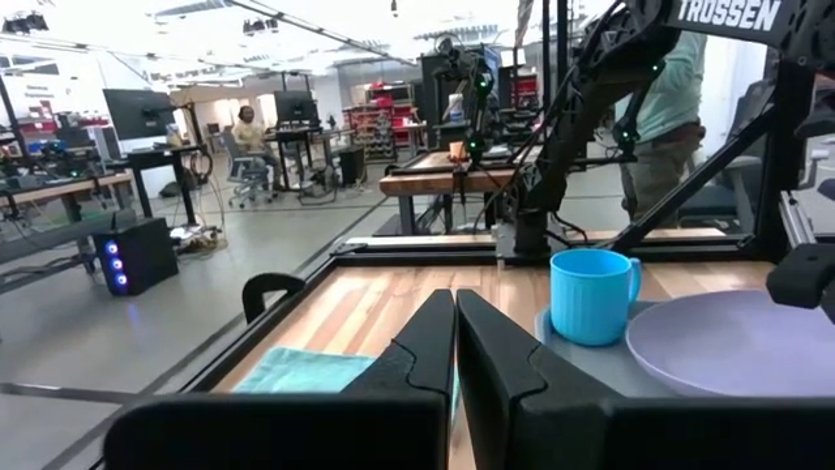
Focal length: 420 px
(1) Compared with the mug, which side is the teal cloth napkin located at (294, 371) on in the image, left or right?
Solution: Left
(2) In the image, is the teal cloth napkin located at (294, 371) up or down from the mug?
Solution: Down
